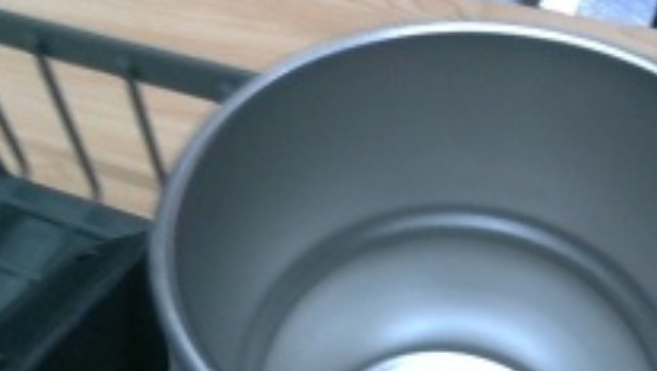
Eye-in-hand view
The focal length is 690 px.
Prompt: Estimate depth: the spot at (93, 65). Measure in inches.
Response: 6.8 in.

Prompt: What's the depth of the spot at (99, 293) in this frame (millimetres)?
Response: 74 mm.

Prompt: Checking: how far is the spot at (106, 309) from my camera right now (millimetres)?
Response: 75 mm.

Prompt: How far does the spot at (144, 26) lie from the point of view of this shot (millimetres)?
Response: 366 mm.

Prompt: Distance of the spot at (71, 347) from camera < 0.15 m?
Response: Yes.

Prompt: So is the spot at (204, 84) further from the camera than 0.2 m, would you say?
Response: No.

